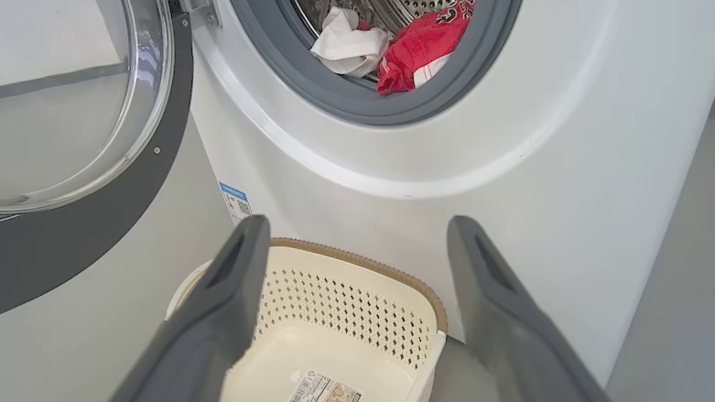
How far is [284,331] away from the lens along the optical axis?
0.604 m

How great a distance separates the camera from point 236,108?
1.749ft

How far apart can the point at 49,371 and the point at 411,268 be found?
49.1 centimetres

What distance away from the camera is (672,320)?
54.4 centimetres

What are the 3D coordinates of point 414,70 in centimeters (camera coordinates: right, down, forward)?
(5.5, -12.6, 42.7)

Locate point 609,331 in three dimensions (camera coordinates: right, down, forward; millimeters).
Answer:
(214, 110, 399)

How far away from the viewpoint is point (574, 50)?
0.291m

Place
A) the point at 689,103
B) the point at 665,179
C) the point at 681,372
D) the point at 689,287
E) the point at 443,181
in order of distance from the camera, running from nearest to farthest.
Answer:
the point at 689,103 < the point at 665,179 < the point at 443,181 < the point at 681,372 < the point at 689,287

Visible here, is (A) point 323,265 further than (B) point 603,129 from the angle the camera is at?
Yes

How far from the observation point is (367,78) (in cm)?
49.2

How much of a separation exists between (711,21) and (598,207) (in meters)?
0.144

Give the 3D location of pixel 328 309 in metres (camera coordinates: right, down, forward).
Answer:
(-0.037, 0.136, 0.583)

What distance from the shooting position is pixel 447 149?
1.332 ft

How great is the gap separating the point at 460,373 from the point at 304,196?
0.271 metres

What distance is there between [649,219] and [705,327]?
0.323 meters

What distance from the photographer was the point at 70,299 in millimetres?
687

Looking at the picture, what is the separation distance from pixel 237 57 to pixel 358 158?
0.614 ft

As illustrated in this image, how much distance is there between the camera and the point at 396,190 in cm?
45.9

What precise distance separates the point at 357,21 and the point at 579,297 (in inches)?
14.31

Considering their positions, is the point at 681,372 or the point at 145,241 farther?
the point at 145,241

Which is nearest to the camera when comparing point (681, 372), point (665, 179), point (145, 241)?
point (665, 179)

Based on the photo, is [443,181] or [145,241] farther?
[145,241]

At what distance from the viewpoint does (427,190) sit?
0.434 metres
